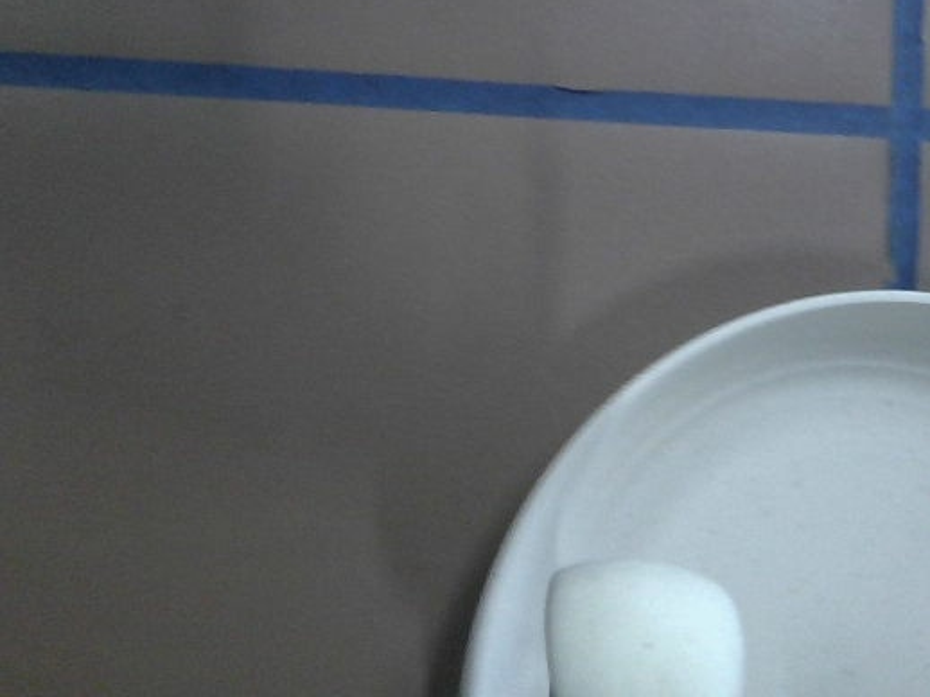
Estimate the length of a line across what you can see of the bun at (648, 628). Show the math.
Actual size ≈ 3.7 cm
Edge pixels: (544, 628), (742, 628)
Size in the image = 742 - 544 = 198 px
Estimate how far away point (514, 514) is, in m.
0.227
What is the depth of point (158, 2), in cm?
23.7
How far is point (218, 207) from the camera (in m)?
0.232
